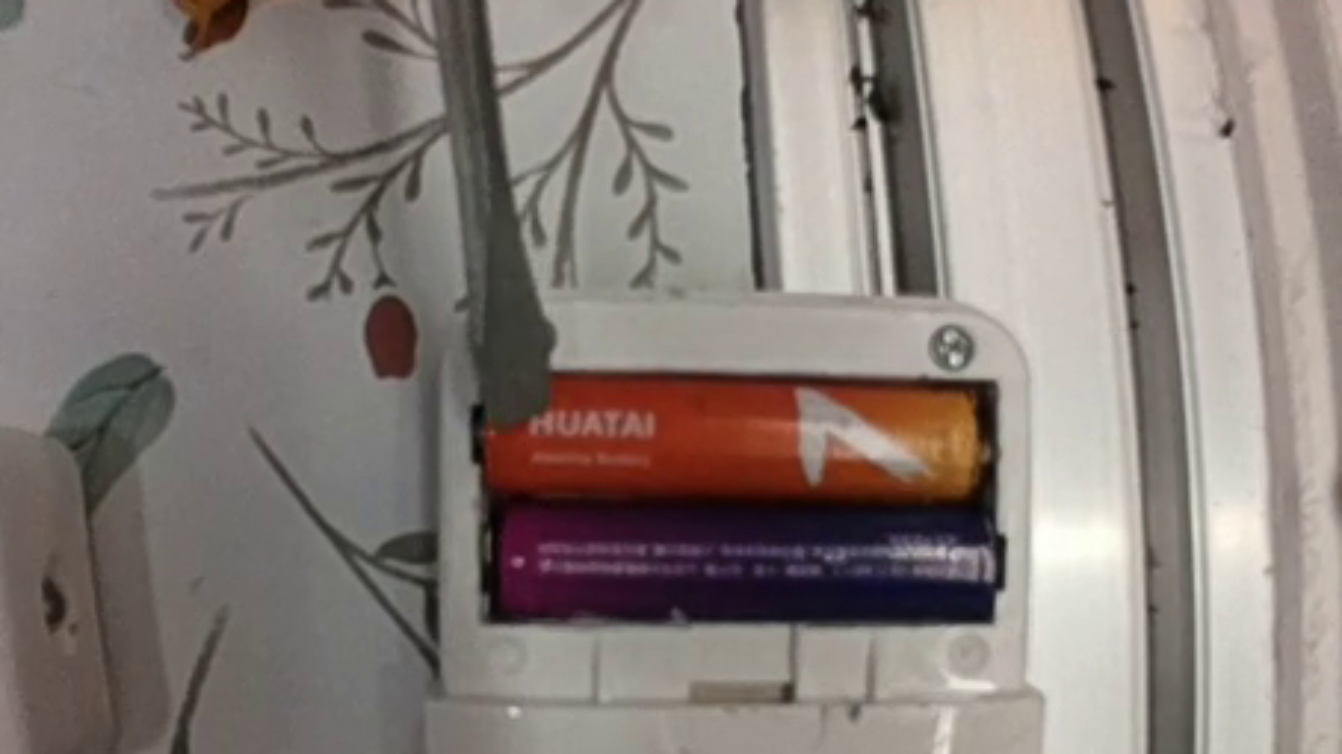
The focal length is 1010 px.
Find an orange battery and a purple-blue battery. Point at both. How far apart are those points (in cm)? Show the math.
Orange battery: pixel (696, 439), depth ~ 8.3 cm
Purple-blue battery: pixel (571, 557), depth ~ 8.3 cm
Offset in the image plane ~ 1.4 cm
Depth offset = 8.3 - 8.3 = 0.0 cm
Straight-line distance = sqrt(offset in the image plane**2 + depth offset**2) = sqrt(1.4**2 + 0.0**2) = 1.4 cm
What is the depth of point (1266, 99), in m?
0.11
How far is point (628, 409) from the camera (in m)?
0.08
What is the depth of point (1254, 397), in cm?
10.7
